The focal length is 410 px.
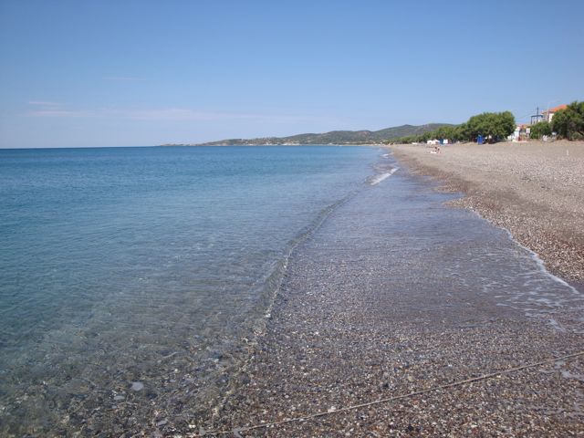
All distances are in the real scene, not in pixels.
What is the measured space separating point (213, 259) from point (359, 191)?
67.6ft

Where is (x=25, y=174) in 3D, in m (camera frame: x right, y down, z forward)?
(-41.33, -6.85, 63.16)

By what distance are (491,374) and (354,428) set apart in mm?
2392

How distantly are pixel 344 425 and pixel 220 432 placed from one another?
1.51 metres

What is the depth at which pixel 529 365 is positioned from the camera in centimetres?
609

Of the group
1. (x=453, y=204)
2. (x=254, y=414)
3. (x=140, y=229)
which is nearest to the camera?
(x=254, y=414)

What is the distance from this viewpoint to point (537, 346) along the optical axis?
6.68m

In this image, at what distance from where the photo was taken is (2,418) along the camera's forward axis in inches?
218

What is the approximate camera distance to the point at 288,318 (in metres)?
8.33

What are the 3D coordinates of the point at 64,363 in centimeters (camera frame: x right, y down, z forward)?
(-387, 246, 694)

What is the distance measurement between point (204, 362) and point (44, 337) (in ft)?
11.7

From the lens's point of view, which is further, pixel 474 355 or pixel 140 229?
pixel 140 229

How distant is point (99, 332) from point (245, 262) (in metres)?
5.18

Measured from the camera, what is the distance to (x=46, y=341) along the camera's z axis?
25.3 ft

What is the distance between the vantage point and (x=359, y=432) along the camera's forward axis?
4723 mm

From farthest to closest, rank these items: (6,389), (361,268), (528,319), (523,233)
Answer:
1. (523,233)
2. (361,268)
3. (528,319)
4. (6,389)

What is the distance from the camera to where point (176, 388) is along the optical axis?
6023mm

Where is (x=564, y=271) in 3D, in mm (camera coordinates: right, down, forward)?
(6867, 1323, 10281)

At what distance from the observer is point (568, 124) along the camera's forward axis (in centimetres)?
7538

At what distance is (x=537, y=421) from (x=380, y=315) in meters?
3.63

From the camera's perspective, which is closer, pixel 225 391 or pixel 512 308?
pixel 225 391

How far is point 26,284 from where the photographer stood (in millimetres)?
10883
